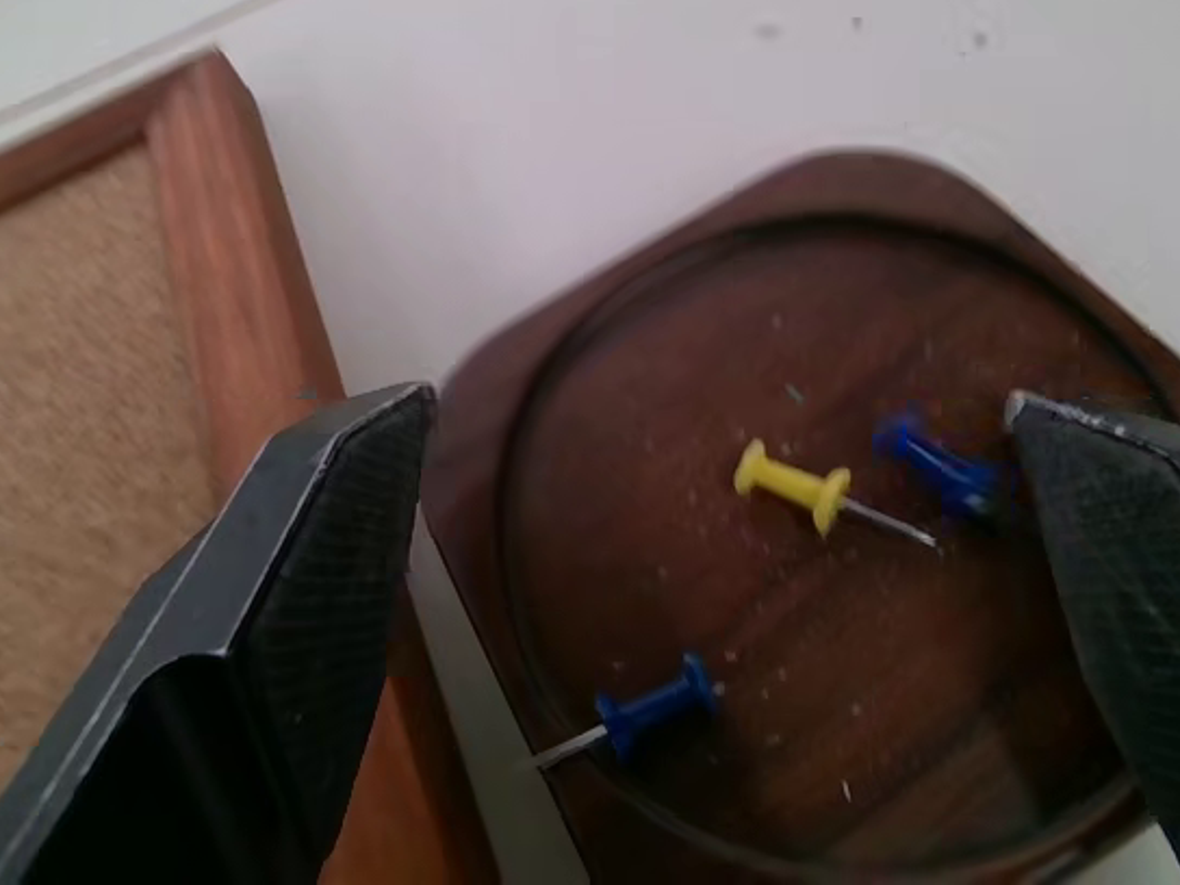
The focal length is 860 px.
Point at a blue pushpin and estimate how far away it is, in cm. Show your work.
Pixel: (684, 695)
Endpoints: (541, 767), (708, 675)
Size in pixels = √((708 − 541)² + (767 − 675)²) = 191 px
True size ≈ 2.4 cm
Depth = focal length × true size / size in pixels = 860 × 2.4 / 191 = 10.8 cm
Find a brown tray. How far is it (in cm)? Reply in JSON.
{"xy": [909, 727], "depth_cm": 10.3}
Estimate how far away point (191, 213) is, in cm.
16.1
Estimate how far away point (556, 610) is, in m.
0.117
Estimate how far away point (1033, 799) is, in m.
0.097
